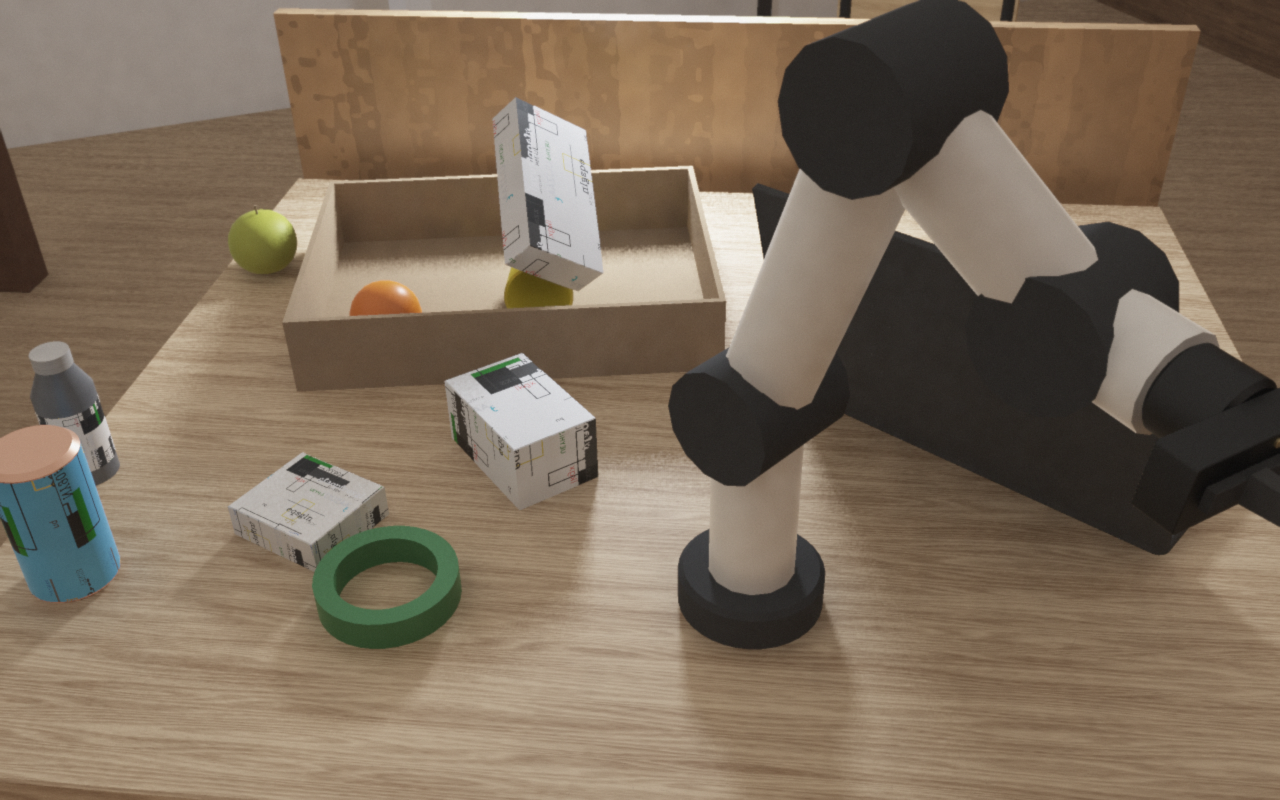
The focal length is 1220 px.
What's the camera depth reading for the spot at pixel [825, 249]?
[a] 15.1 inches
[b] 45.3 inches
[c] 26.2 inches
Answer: c
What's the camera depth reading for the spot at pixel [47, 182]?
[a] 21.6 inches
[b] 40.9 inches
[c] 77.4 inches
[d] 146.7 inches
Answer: d
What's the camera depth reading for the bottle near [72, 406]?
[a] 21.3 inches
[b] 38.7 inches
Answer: b
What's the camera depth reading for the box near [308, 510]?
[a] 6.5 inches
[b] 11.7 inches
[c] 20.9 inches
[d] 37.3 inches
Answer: d
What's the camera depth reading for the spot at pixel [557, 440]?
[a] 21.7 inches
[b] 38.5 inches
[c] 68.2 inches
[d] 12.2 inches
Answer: b
